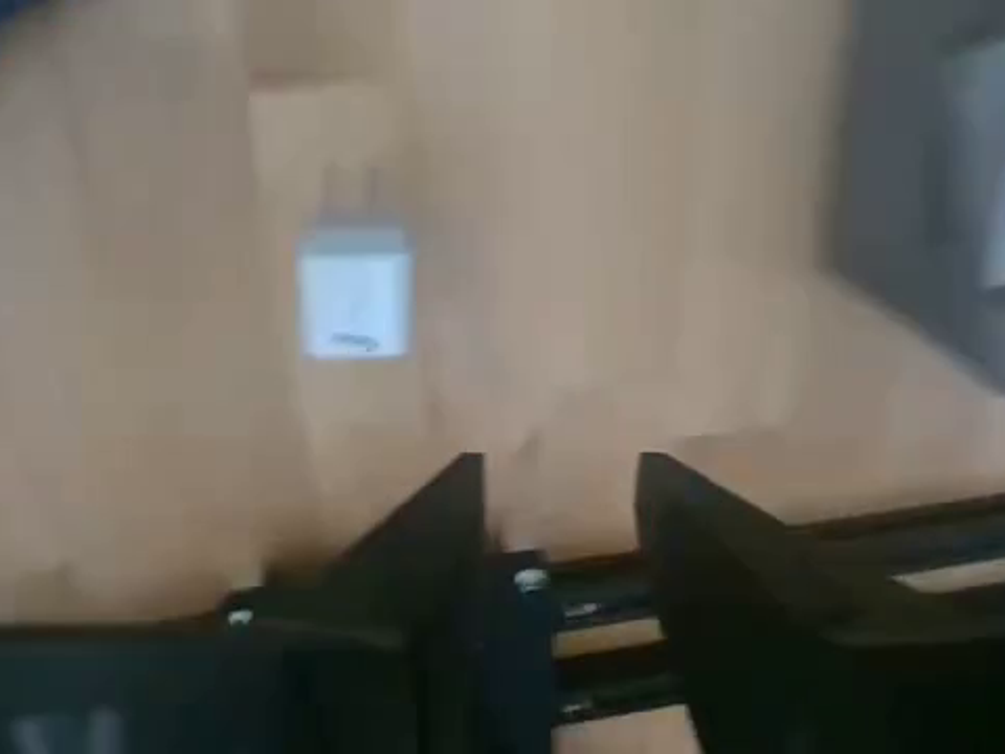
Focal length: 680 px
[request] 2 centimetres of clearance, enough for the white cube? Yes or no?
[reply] no
